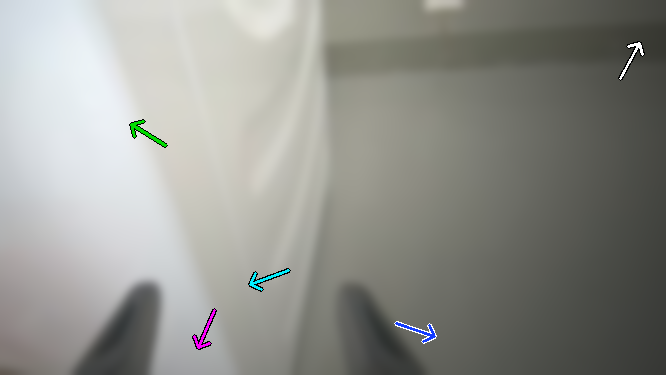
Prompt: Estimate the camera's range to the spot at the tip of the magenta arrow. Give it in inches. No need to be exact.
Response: 10 inches

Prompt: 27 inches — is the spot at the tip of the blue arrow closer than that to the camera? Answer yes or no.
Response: yes

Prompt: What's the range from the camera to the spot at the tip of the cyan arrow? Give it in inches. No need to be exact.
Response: 11 inches

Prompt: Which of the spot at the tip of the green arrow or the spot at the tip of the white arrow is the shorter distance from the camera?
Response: the spot at the tip of the green arrow

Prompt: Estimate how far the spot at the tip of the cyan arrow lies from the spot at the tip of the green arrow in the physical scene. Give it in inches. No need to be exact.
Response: 6 inches

